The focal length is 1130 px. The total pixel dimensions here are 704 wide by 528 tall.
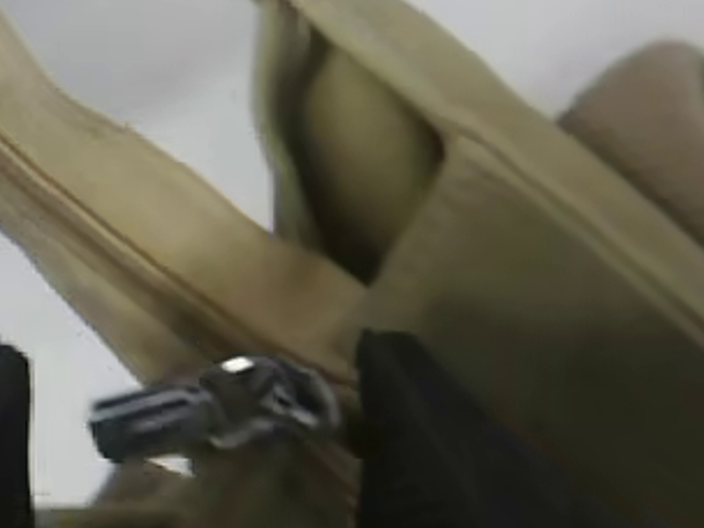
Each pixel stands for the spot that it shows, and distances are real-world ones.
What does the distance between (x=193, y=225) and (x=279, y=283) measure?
11 mm

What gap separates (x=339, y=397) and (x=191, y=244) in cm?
2.3

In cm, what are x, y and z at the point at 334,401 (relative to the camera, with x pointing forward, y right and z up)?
(11.9, -0.2, -1.4)

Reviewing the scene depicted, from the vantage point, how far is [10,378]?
0.104 metres

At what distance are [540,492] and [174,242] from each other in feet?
0.161

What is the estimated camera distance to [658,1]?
0.302 m

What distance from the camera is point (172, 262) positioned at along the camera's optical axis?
0.120 meters

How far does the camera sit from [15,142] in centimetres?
11.9

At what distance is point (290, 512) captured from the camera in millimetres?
124

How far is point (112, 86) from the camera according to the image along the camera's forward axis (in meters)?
0.326

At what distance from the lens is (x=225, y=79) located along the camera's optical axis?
1.051ft

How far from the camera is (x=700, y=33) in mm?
301

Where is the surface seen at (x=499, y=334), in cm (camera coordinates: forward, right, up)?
(12.0, 1.5, -0.7)

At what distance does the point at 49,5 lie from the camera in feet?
1.075

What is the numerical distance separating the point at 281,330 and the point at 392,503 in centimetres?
2.5

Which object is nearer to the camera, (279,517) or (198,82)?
(279,517)

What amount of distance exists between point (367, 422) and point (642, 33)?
21.8 cm

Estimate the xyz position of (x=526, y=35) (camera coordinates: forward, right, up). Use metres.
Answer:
(0.307, 0.046, 0.061)

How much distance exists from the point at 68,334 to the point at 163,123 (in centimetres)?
6.8
